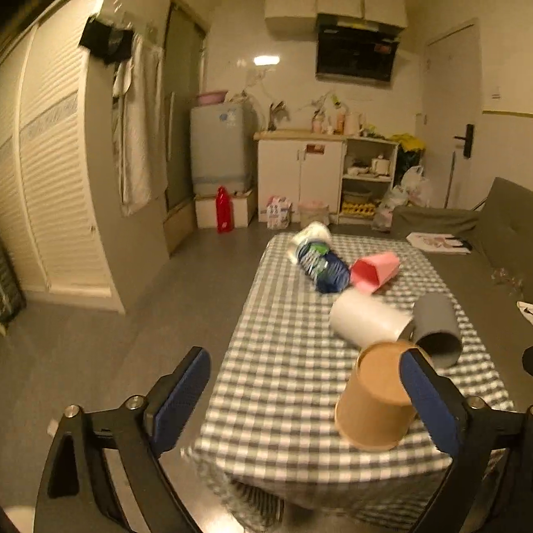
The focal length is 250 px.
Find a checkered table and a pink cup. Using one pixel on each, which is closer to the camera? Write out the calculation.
Checkered table: at (281, 369), depth ≈ 30.2 cm
Pink cup: at (375, 267), depth ≈ 42.3 cm
Depths: 30.2 < 42.3
Closer to the camera: checkered table
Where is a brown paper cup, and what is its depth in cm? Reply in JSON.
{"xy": [373, 404], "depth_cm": 18.6}
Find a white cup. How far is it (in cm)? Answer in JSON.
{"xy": [369, 322], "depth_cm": 29.9}
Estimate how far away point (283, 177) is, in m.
2.020
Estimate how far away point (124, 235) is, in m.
1.062
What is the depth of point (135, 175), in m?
1.016
